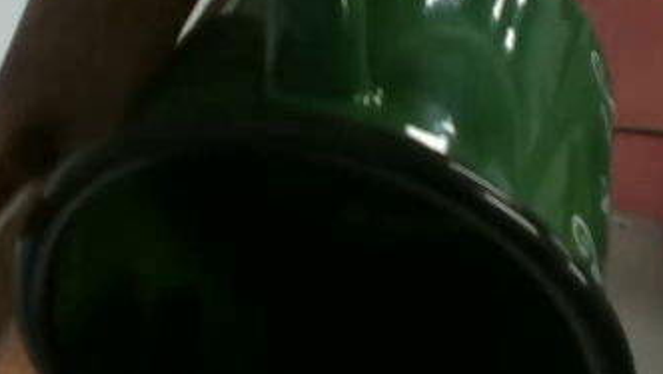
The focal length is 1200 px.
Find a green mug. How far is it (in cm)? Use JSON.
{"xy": [380, 107], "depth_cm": 15.4}
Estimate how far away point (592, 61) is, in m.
0.191
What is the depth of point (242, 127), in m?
0.154
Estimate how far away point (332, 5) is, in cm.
15.2
